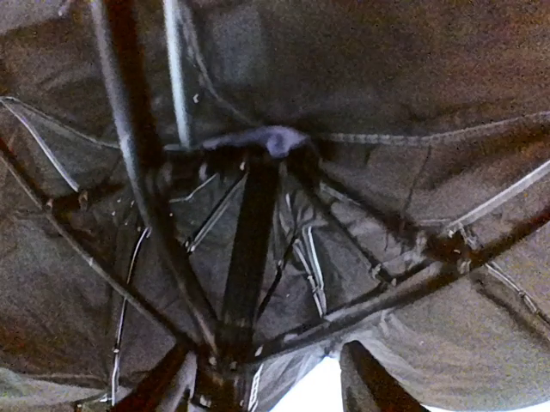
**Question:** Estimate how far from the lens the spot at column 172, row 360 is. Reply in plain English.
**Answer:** From where the picture was taken, the spot at column 172, row 360 is about 76 millimetres away.

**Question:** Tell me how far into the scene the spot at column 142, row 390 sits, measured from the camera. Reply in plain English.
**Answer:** The camera is separated from the spot at column 142, row 390 by 62 millimetres.

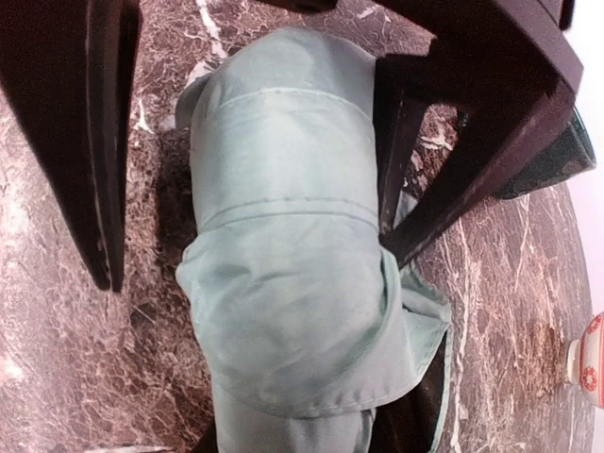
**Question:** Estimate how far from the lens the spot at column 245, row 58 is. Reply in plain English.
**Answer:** From where the picture was taken, the spot at column 245, row 58 is about 73 millimetres away.

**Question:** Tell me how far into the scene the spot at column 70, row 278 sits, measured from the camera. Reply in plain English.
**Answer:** The camera is separated from the spot at column 70, row 278 by 90 millimetres.

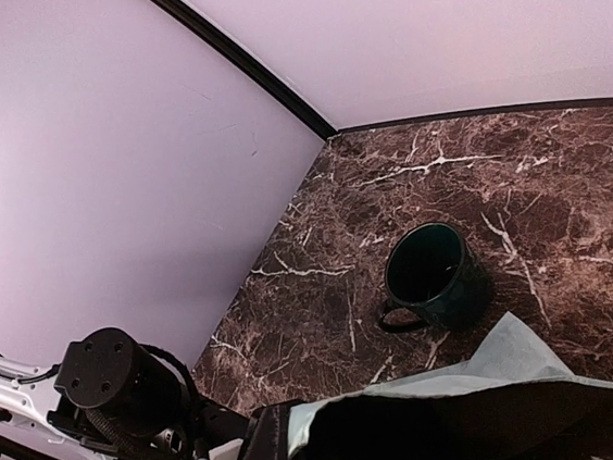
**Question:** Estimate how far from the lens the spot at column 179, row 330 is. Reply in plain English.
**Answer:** From where the picture was taken, the spot at column 179, row 330 is about 741 millimetres away.

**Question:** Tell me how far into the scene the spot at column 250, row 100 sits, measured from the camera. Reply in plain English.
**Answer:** The camera is separated from the spot at column 250, row 100 by 787 millimetres.

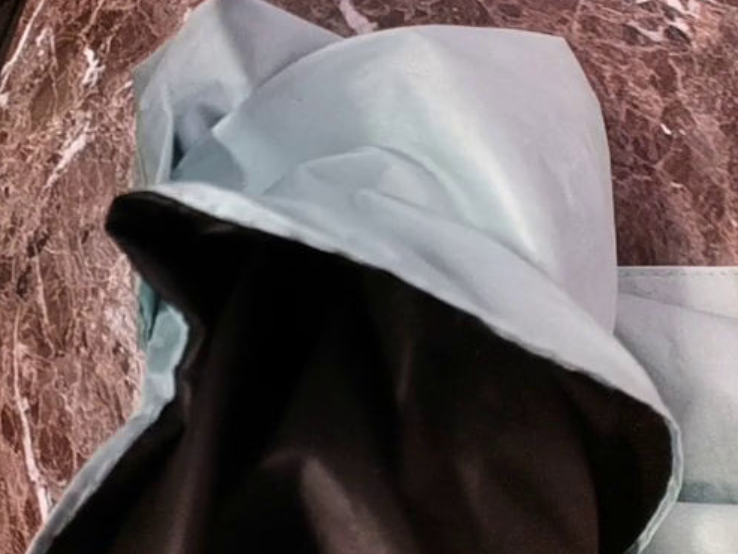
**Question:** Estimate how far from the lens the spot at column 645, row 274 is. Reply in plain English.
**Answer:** From where the picture was taken, the spot at column 645, row 274 is about 113 millimetres away.

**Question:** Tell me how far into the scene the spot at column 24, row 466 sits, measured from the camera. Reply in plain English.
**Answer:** The camera is separated from the spot at column 24, row 466 by 147 millimetres.

